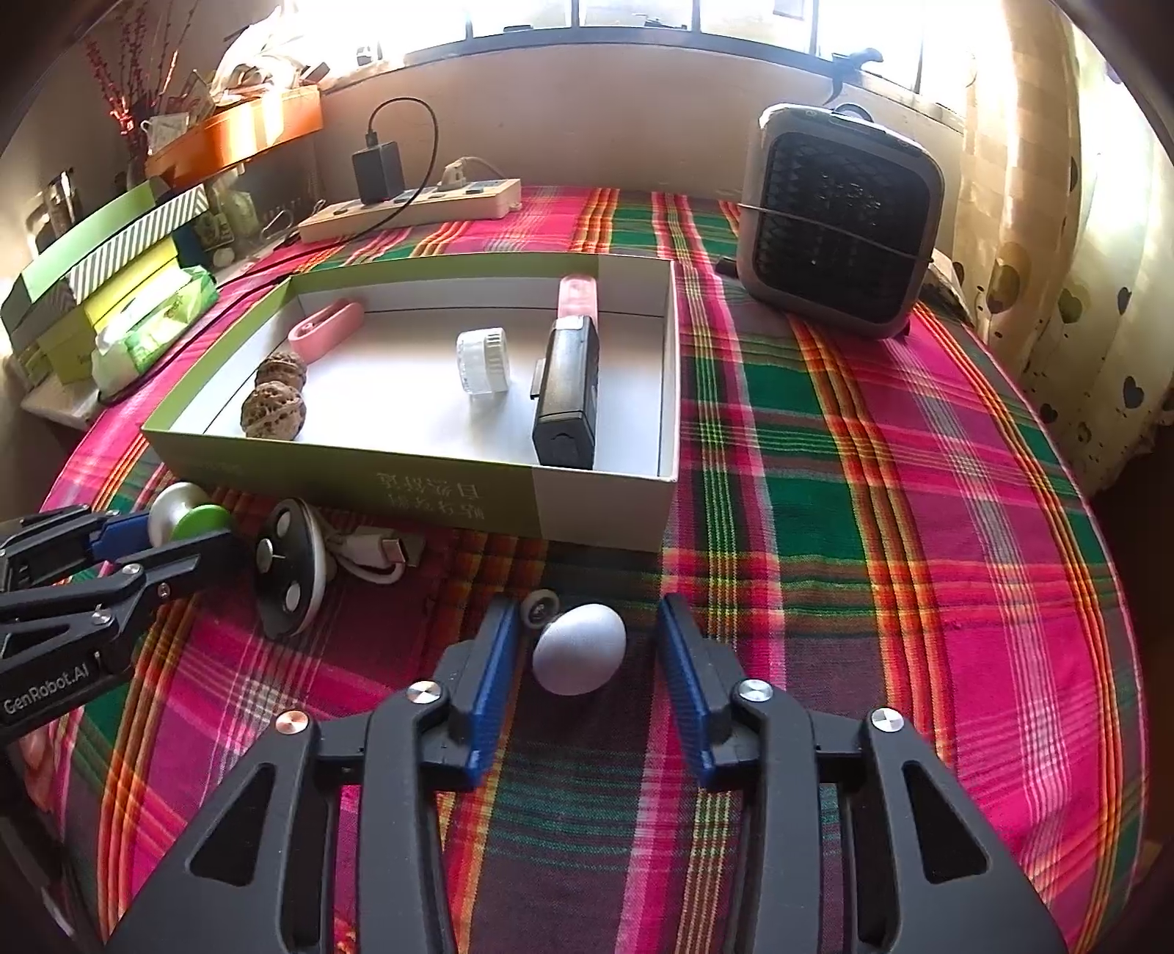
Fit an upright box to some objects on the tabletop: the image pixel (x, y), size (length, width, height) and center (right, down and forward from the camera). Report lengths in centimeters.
- white egg-shaped object: [580, 651], [2.3, 1.7, 2.2], [-0.2, 4.6, 10.8] cm

